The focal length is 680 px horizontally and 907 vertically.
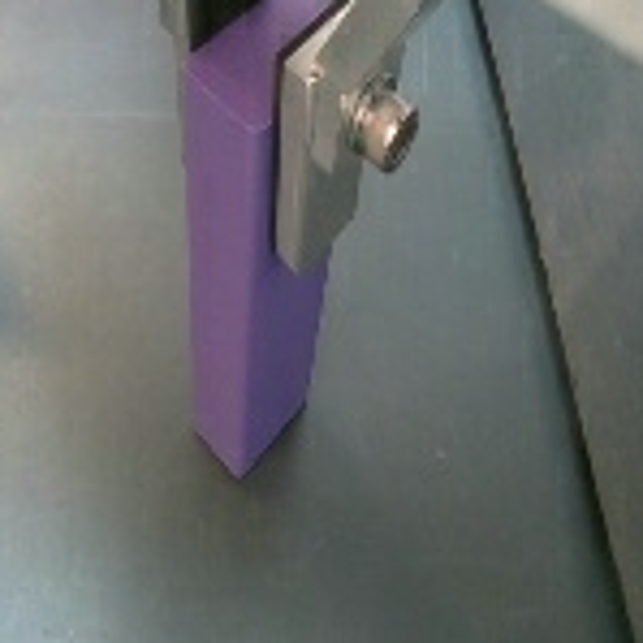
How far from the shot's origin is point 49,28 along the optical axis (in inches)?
10.37

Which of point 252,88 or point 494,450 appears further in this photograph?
point 494,450

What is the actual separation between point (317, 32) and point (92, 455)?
4.68 inches

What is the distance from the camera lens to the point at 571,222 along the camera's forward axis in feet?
0.801

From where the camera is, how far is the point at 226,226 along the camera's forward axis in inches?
5.78

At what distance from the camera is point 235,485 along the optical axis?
0.198 m

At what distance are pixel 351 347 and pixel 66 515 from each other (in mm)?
98

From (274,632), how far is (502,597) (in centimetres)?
6.7

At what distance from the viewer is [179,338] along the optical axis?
0.215 m

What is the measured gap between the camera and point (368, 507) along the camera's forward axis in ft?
0.669

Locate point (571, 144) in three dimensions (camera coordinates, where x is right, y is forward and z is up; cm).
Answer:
(8.9, 25.4, 4.8)

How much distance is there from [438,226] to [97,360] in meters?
0.128

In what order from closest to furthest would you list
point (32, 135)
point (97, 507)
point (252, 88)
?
point (252, 88), point (97, 507), point (32, 135)

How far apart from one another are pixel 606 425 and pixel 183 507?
0.423 feet

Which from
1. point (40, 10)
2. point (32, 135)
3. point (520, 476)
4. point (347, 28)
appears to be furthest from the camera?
point (40, 10)

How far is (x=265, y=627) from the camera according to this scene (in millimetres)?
183

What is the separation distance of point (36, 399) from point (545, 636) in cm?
15.7

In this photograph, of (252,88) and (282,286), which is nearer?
(252,88)

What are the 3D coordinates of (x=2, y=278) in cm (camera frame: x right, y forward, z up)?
(-10.6, 21.1, 1.1)

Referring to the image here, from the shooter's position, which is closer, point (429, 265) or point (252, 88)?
point (252, 88)

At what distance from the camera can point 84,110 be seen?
24.8 cm

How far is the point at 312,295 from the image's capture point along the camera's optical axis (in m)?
0.184

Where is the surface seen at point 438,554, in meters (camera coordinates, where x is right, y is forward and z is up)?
(0.033, 0.202, -0.051)
